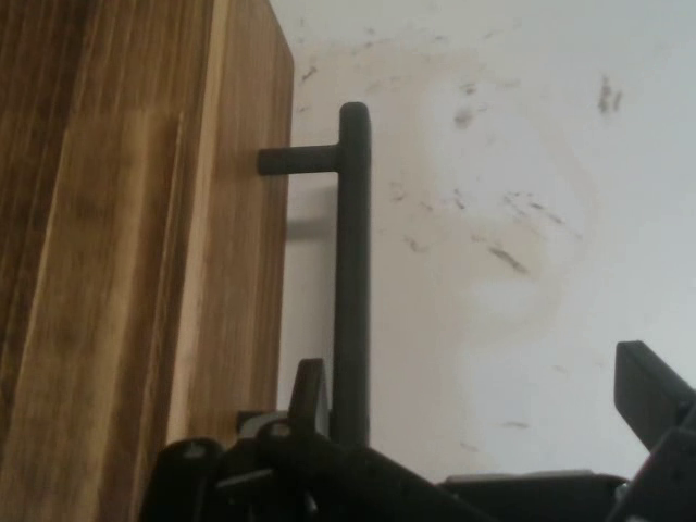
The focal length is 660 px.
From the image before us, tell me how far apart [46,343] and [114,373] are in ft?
0.096

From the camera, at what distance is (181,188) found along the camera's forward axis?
0.251 m

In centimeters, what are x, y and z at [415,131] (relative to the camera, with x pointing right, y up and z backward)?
(4.0, 7.7, -39.1)

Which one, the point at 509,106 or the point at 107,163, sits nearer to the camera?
the point at 107,163

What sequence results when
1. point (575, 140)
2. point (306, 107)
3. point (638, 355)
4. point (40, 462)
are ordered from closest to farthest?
point (638, 355)
point (40, 462)
point (575, 140)
point (306, 107)

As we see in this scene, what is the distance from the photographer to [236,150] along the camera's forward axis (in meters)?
0.295

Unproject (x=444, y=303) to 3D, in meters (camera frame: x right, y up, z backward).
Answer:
(0.051, -0.023, -0.350)

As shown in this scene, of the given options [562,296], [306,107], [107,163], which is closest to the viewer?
[107,163]

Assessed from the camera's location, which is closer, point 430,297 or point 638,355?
point 638,355

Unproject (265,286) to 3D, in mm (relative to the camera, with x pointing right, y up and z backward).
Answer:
(-42, -13, -333)

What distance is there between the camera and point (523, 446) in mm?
318

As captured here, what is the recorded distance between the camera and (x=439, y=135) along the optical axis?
0.387m

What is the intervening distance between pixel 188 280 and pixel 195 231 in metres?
0.020

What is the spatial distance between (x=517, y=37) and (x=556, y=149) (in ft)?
0.264

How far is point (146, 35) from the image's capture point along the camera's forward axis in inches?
10.87

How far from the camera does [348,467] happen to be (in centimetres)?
10.8

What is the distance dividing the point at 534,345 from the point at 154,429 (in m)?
0.196

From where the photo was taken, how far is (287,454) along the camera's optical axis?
117mm

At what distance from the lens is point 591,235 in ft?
1.144

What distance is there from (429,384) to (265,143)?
0.497 ft

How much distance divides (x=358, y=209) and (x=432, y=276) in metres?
0.071

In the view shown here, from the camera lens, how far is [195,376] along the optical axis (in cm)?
23.7

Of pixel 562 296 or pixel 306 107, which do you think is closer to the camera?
pixel 562 296
